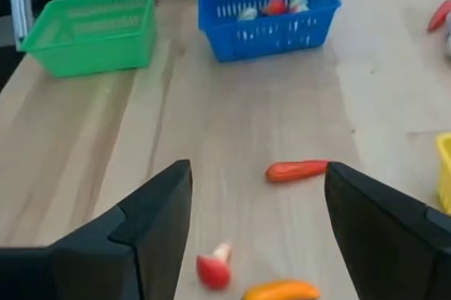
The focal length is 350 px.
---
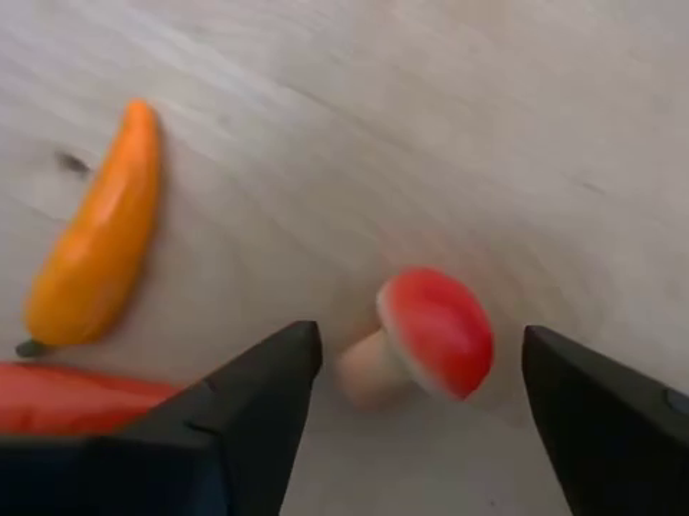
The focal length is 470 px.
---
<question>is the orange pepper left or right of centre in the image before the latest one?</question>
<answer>right</answer>
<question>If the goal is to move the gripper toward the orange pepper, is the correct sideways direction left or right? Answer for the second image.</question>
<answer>left</answer>
